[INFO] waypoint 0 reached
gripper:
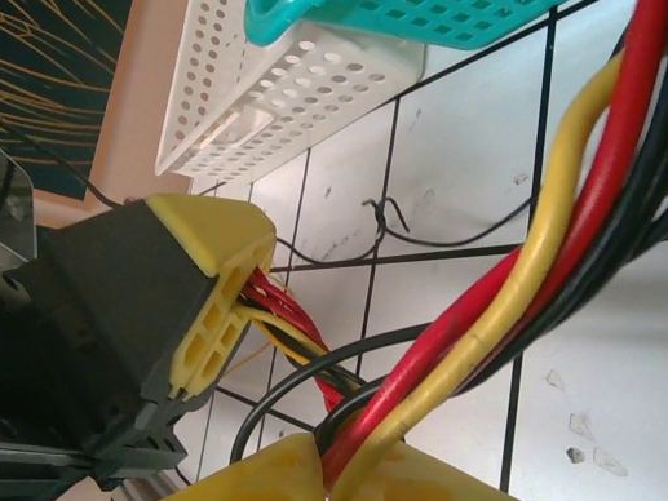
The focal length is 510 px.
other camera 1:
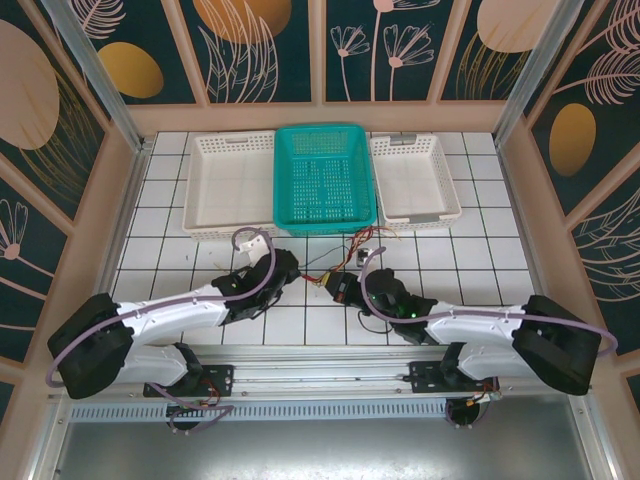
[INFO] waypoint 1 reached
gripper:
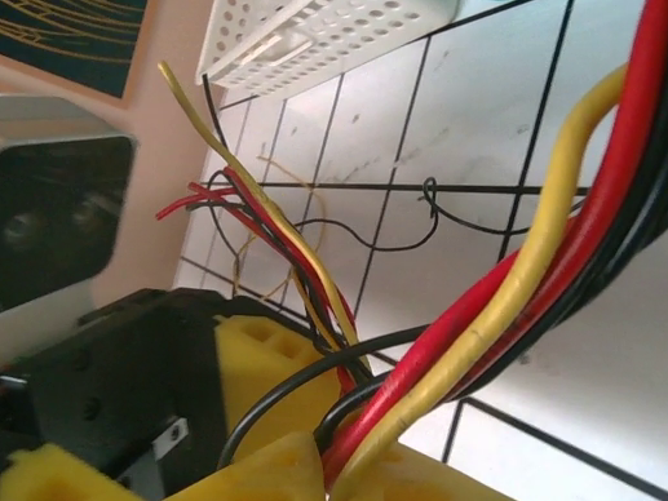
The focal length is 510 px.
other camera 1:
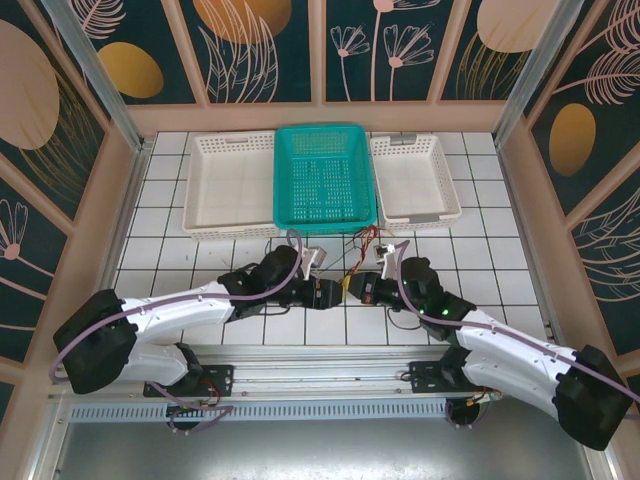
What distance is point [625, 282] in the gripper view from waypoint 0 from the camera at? Somewhere near 6.6 inches.
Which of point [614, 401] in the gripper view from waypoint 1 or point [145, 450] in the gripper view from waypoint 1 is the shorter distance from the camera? Point [145, 450] in the gripper view from waypoint 1 is closest.
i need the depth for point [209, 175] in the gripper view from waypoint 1 Roughly 25.4 inches.
